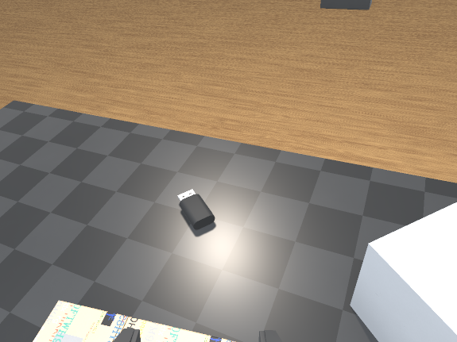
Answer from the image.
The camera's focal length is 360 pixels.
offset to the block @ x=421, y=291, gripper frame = right: 9.8 cm, up: 0.9 cm, forward: 2.1 cm
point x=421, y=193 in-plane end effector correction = right: 16.8 cm, up: 0.0 cm
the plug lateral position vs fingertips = left: 1.2 cm
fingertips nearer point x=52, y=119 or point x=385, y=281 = point x=385, y=281
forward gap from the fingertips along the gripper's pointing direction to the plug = 14.5 cm
